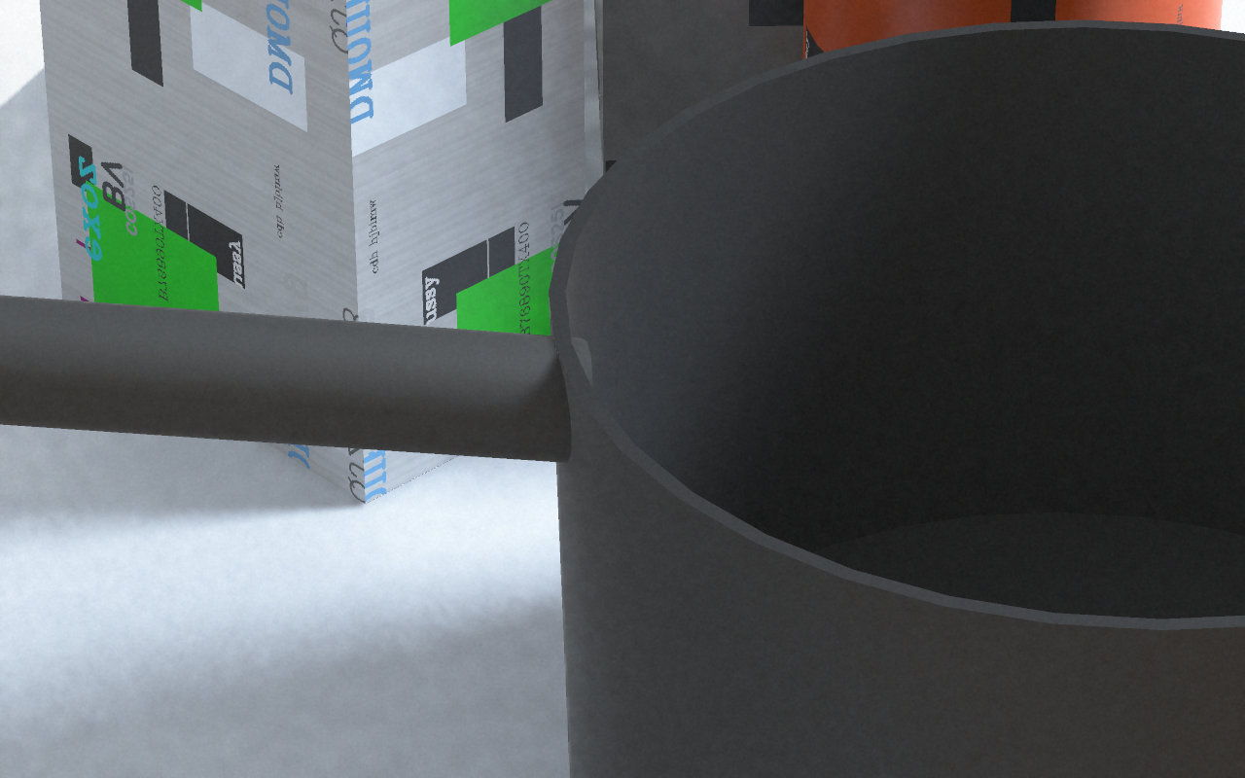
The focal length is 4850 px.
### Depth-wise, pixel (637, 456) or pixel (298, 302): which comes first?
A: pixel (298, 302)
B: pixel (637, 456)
B

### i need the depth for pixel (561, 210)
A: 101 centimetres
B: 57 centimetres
A

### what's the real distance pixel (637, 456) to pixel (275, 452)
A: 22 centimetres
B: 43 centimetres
A

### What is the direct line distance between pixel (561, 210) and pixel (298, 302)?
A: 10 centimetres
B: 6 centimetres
B

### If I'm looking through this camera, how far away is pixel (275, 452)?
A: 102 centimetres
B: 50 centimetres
A

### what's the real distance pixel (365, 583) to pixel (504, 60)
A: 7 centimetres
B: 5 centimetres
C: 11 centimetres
C

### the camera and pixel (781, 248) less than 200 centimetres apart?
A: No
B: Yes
B

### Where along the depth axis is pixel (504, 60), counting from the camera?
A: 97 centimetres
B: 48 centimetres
A

